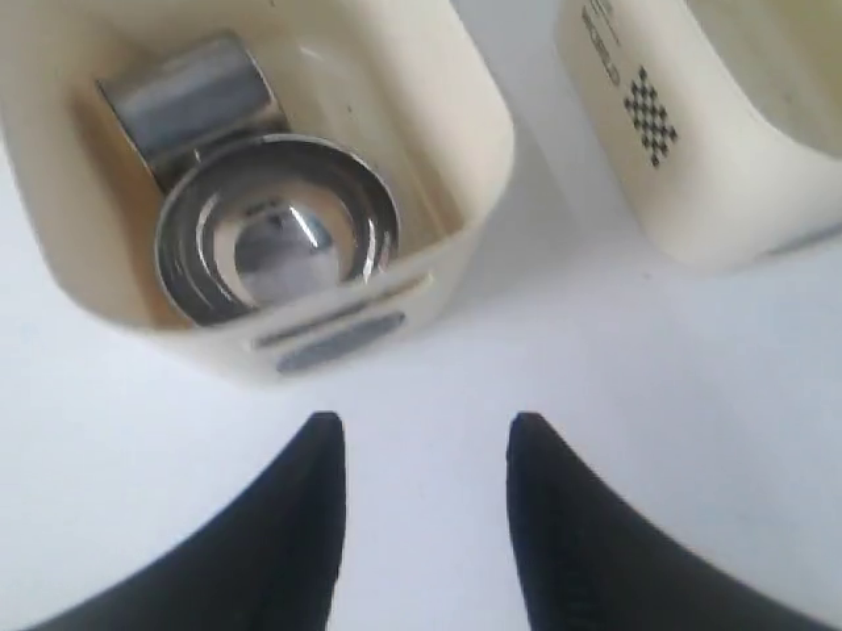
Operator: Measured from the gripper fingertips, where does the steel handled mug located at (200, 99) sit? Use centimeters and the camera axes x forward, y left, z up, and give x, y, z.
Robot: 22.0, 11.5, 12.9
